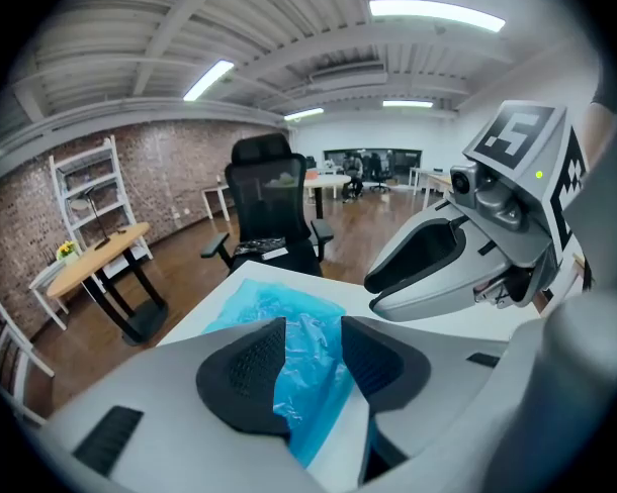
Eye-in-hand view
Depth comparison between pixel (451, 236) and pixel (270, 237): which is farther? Pixel (270, 237)
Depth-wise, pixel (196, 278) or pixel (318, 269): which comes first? Pixel (318, 269)
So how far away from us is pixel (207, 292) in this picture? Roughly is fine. 129 cm
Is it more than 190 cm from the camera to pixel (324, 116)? Yes
